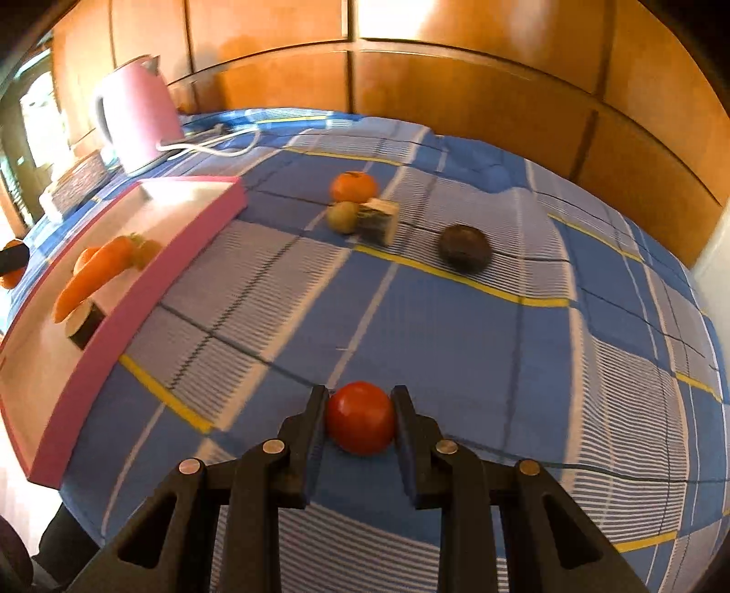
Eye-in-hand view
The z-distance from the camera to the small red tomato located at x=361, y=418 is ninety-eight millimetres.
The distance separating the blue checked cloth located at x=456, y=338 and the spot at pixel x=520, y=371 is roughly forty-four millimetres.
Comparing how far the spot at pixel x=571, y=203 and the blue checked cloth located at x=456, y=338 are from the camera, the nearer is the blue checked cloth located at x=456, y=338.
